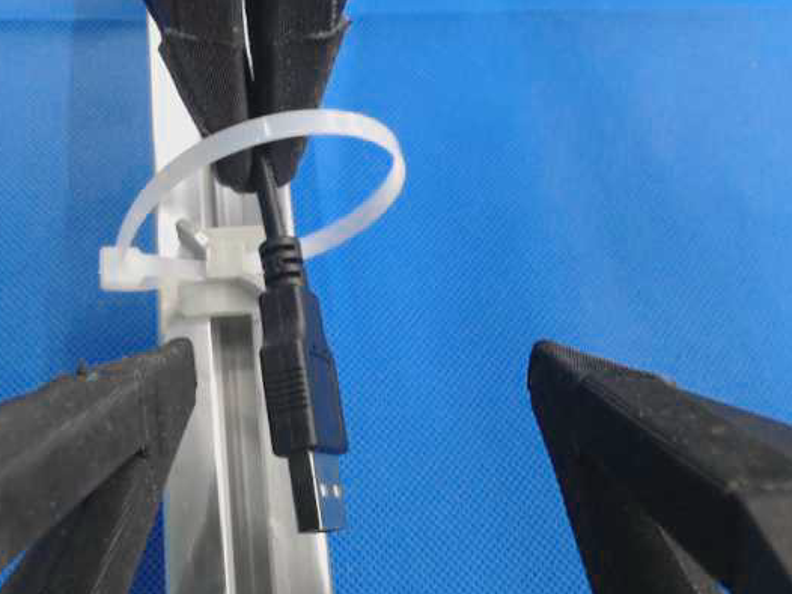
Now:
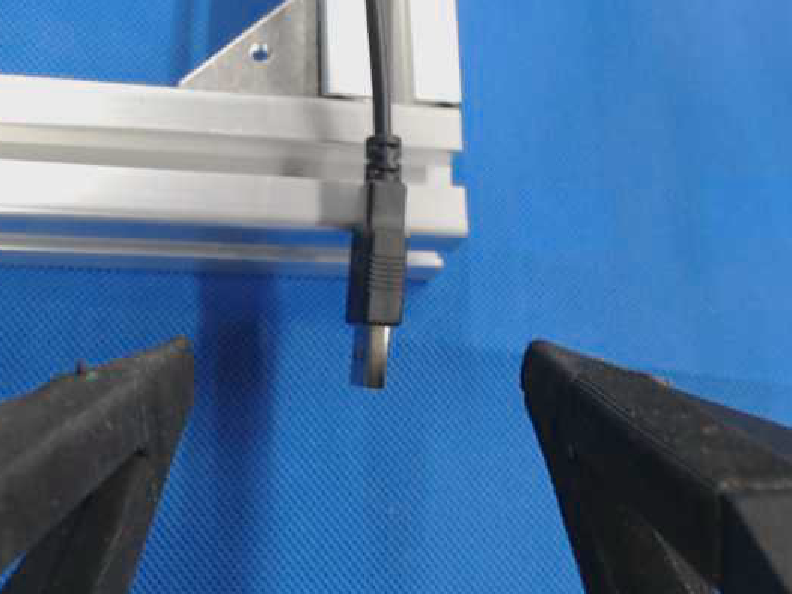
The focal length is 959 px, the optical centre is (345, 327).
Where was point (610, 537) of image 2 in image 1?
on the gripper
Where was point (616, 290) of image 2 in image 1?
out of view
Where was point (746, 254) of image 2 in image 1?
out of view
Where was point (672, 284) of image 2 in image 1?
out of view
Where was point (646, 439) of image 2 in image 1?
on the gripper
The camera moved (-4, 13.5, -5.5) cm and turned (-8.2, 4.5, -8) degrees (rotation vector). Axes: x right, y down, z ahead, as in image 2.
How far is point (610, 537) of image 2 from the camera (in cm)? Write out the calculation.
In image 1: it moves with the camera, so can't triangulate
Depth by eye ~ 12.7 cm
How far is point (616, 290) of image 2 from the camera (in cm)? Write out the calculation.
In image 1: out of view, so can't triangulate
Depth by eye ~ 21.8 cm
